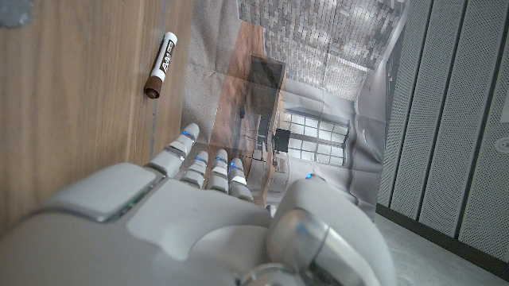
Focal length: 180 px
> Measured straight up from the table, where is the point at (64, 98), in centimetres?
About 0 centimeters.
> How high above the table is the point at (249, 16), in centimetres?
About 17 centimeters.
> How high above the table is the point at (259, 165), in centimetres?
About 26 centimeters.
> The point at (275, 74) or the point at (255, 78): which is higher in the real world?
The point at (275, 74).
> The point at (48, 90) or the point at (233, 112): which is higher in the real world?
The point at (233, 112).
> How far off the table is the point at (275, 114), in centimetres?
About 30 centimeters.
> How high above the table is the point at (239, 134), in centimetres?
About 18 centimeters.
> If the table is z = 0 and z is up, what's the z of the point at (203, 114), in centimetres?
About 6 centimeters.
